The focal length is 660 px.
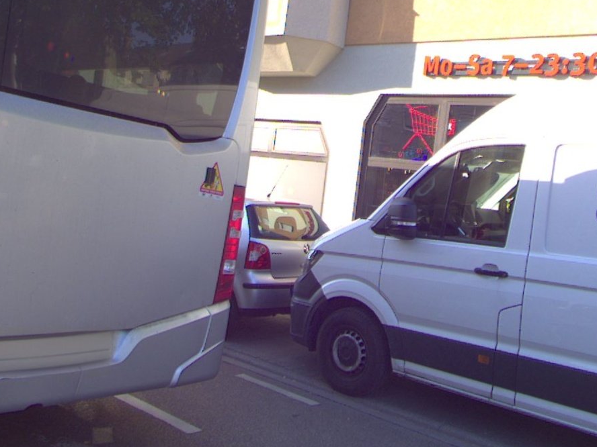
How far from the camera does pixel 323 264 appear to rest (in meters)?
5.68

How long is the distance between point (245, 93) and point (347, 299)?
7.66ft

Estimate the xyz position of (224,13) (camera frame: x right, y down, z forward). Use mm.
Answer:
(-416, -1149, 3742)

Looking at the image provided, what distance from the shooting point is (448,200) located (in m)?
4.89

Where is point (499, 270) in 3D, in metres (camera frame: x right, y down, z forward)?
(1.41, 0.32, 4.61)

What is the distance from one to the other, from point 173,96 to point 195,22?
409 millimetres

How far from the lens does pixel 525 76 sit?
31.0ft

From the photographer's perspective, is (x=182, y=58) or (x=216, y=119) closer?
(x=182, y=58)

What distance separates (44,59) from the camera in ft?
9.69

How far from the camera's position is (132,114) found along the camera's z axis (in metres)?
3.31

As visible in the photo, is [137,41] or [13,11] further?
[137,41]

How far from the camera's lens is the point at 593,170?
14.0ft

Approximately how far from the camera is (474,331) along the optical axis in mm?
4705

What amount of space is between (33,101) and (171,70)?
2.52 feet

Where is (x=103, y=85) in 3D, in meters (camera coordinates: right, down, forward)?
(-0.92, -0.63, 3.16)

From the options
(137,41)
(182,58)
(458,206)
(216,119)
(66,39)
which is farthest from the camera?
(458,206)

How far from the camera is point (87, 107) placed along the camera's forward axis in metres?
3.15

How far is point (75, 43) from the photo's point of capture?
3028 millimetres

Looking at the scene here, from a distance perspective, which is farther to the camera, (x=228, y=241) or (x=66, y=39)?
(x=228, y=241)

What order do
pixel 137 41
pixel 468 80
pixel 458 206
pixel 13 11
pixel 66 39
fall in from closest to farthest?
pixel 13 11, pixel 66 39, pixel 137 41, pixel 458 206, pixel 468 80

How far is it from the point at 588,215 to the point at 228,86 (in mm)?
2440

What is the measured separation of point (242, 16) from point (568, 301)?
2.70 meters

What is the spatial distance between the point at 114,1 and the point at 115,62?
0.28 metres
